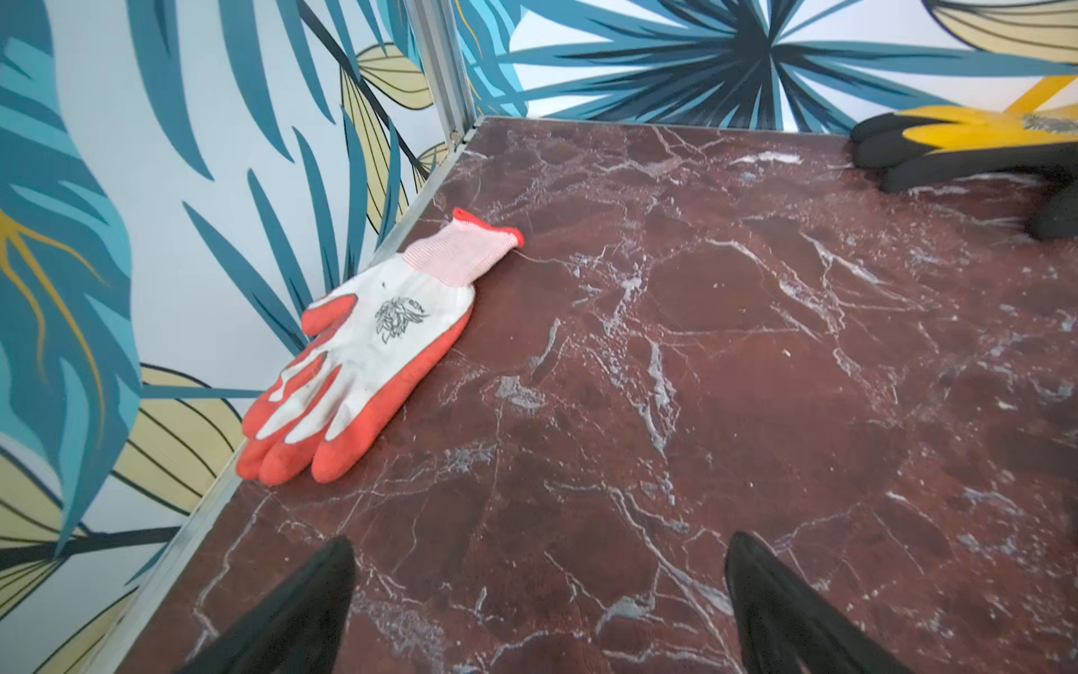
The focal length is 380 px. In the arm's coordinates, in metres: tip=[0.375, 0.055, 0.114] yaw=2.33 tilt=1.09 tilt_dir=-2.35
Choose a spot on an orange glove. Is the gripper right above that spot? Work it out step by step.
Orange glove: pixel (374, 344)
Spot straight below the gripper: (552, 584)
Error right in the picture ≈ -0.113 m
Error up in the picture ≈ 0.126 m
Picture right, in the arm's axes = (cos(yaw), sin(yaw)) = (cos(2.33), sin(2.33)) = (-0.688, 0.725)
Picture up, in the arm's axes = (-sin(yaw), cos(yaw)) = (-0.725, -0.688)
Move = error right * picture right + error up * picture up = -0.113 * (-0.688, 0.725) + 0.126 * (-0.725, -0.688) = (-0.014, -0.169) m
New position = tip + move = (0.375, 0.055) + (-0.014, -0.169) = (0.361, -0.114) m
Length of the move = sqrt((-0.014)^2 + (-0.169)^2) = 0.170 m
Lined up (within 0.02 m)? 0.170 >= 0.02, so no
